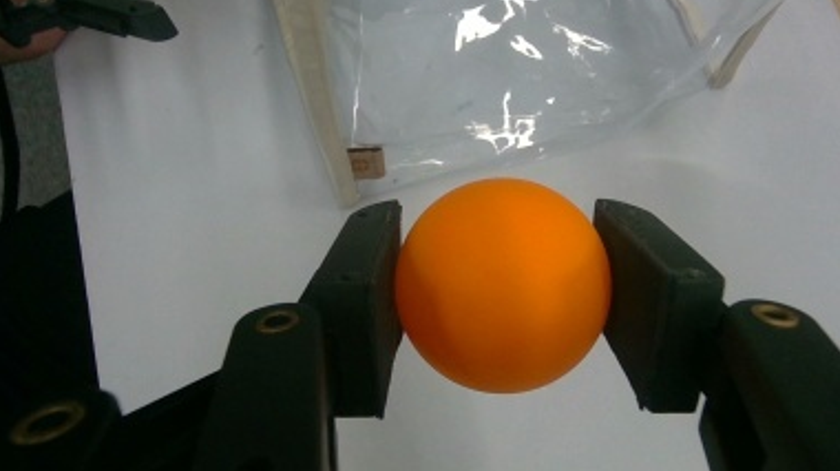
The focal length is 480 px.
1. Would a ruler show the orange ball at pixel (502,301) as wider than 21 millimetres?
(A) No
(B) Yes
B
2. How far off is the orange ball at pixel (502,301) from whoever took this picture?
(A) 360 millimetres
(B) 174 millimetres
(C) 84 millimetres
C
